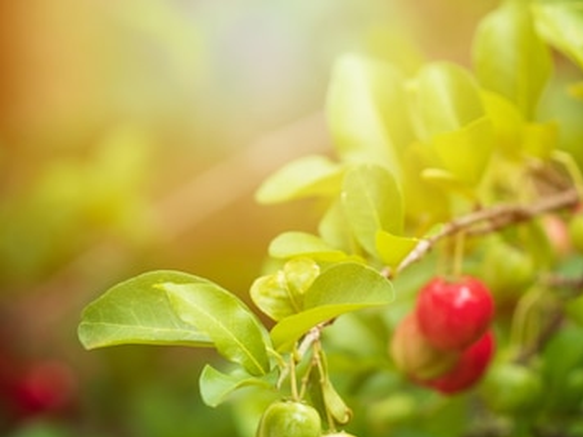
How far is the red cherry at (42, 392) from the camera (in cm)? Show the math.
Endpoints: (3, 389), (74, 389)
Real size ~ 2.9 cm
Apparent size = 74 - 3 = 71 px
Focal length ~ 2790 px
Distance = focal length * real size / apparent size = 2790 * 2.9 / 71 = 114.0 cm
